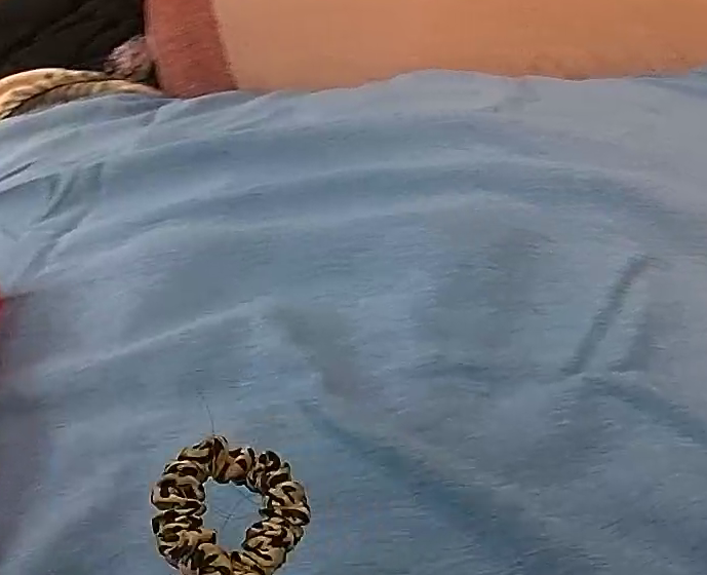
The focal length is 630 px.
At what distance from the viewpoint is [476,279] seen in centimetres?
28.9

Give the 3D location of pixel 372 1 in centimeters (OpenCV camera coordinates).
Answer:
(3.2, -28.5, 58.2)

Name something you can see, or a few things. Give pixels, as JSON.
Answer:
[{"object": "leopard-print scrunchie", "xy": [230, 515]}]

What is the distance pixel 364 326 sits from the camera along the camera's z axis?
0.27m

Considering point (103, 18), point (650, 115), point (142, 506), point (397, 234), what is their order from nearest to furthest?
point (142, 506) → point (397, 234) → point (650, 115) → point (103, 18)

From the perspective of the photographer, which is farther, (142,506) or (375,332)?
(375,332)

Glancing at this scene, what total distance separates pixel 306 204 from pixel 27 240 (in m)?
0.22

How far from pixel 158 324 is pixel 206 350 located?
1.50 inches

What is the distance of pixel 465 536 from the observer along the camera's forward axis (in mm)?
184

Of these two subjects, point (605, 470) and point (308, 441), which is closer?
point (605, 470)

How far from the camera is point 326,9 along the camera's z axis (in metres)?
0.59

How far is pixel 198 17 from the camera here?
2.051ft

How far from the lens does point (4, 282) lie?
37.2 centimetres

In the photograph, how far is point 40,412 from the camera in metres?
0.26

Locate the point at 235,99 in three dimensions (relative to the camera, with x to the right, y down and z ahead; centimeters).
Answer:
(-10.8, -19.0, 60.1)

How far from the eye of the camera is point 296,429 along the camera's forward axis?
0.23 m

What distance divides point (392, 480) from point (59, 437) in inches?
5.73

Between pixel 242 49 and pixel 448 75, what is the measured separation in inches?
8.44
